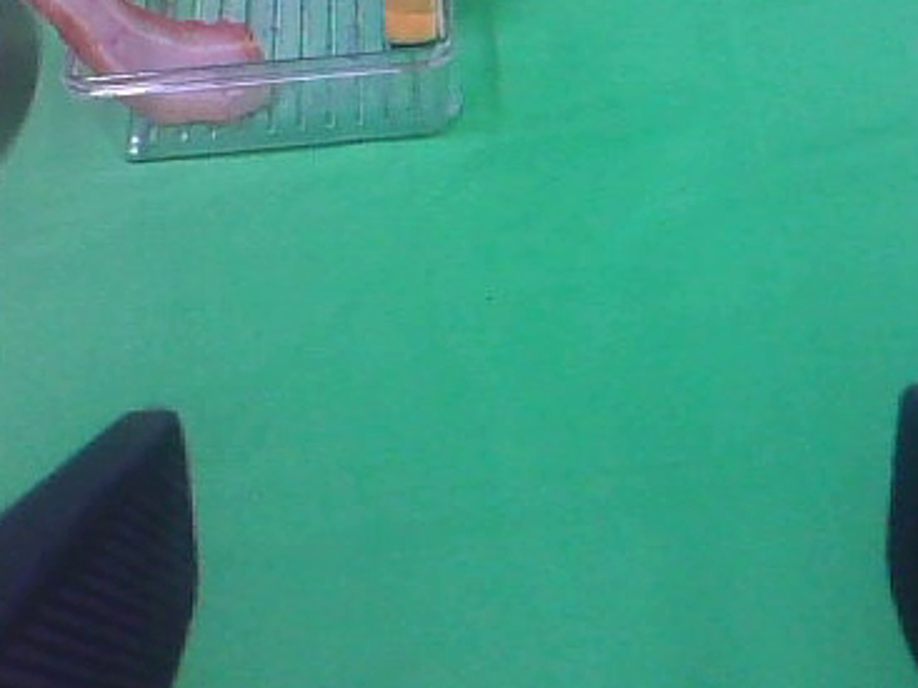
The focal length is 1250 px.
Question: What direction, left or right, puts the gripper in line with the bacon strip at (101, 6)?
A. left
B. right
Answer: A. left

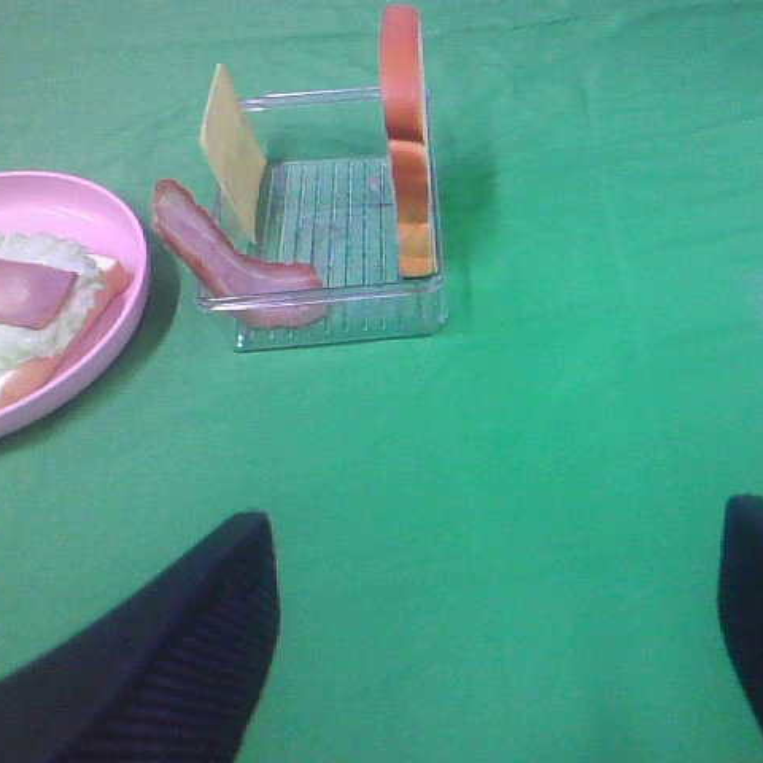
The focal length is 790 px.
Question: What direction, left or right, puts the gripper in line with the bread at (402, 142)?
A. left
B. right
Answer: A. left

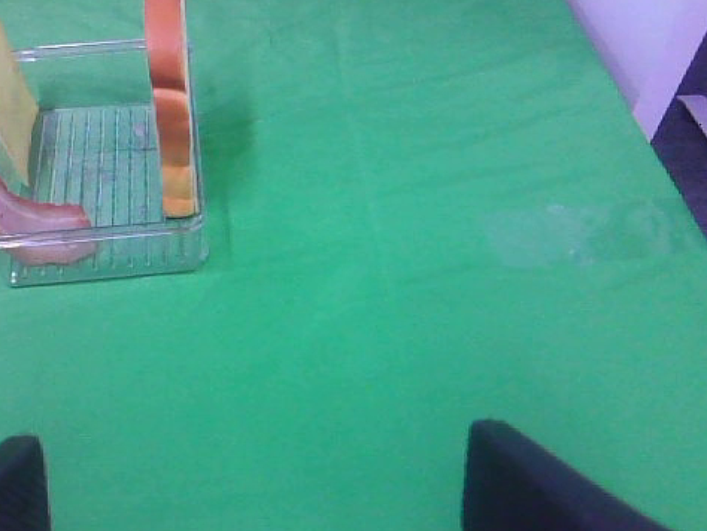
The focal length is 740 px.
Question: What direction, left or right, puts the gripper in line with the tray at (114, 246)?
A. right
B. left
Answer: B. left

